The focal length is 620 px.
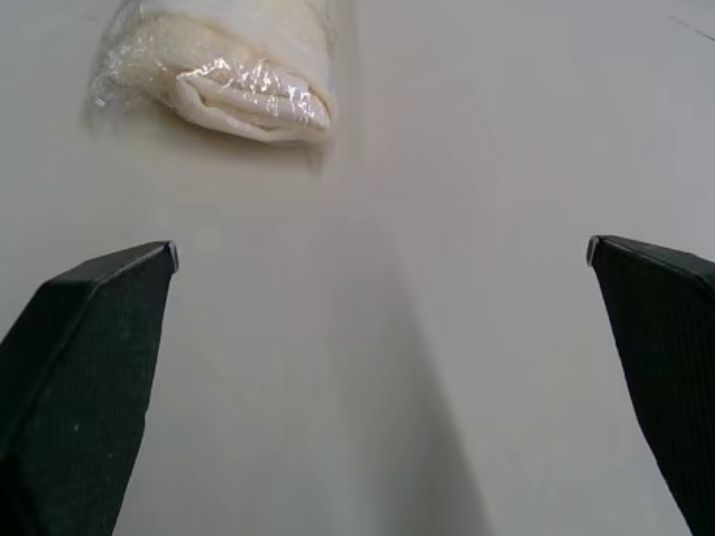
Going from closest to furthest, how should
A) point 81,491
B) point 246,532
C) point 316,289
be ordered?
point 81,491 → point 246,532 → point 316,289

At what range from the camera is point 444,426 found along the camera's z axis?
5.93 inches

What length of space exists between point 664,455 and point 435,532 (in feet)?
0.22

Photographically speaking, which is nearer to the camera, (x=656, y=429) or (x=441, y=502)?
(x=656, y=429)

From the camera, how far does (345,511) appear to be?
0.13m

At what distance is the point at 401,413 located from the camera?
0.15 m

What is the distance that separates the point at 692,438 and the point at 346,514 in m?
0.08

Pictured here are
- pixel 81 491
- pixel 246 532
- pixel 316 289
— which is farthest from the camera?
pixel 316 289

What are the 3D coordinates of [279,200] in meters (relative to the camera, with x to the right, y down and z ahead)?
(-0.024, -0.021, 0.187)

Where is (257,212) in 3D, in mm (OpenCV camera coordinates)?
(-30, -17, 182)

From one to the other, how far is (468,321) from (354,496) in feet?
0.19

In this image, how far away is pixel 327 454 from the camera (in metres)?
0.14

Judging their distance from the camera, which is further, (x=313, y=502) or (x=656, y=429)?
(x=313, y=502)

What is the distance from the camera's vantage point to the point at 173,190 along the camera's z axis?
0.593ft

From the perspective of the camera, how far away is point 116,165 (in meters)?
0.18

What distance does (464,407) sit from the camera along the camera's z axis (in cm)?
15.4

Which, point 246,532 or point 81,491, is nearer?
point 81,491

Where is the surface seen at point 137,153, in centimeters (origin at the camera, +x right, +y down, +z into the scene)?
(-6.8, -3.6, 18.8)

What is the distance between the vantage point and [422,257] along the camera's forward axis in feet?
0.60

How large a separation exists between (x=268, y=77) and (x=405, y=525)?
5.06 inches

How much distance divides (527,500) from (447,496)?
1.8 centimetres

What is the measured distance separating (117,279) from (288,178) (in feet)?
0.39

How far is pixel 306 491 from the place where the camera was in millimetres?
135
